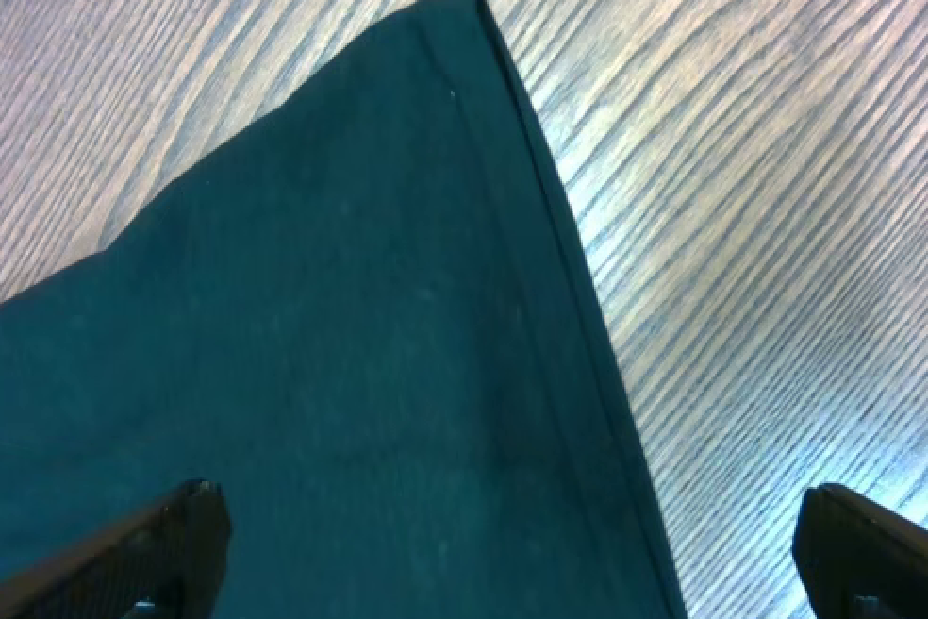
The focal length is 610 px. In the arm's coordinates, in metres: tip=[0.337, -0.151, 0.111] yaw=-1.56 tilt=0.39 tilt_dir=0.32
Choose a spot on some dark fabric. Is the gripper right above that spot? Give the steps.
Dark fabric: pixel (321, 346)
Going straight down, the gripper lands at: (554, 372)
Gap right in the picture ~ -0.085 m
Gap up in the picture ~ 0.007 m
Picture right, in the arm's axes = (cos(yaw), sin(yaw)) = (cos(-1.56), sin(-1.56)) = (0.011, -1.000)
Picture up, in the arm's axes = (-sin(yaw), cos(yaw)) = (1.000, 0.011)
Move = gap right * picture right + gap up * picture up = -0.085 * (0.011, -1.000) + 0.007 * (1.000, 0.011) = (0.006, 0.085) m
Target = tip + move = (0.337, -0.151) + (0.006, 0.085) = (0.343, -0.066) m
Length of the move = sqrt(0.006**2 + 0.085**2) = 0.085 m
Lined up (within 0.02 m)? 0.085 >= 0.02, so no
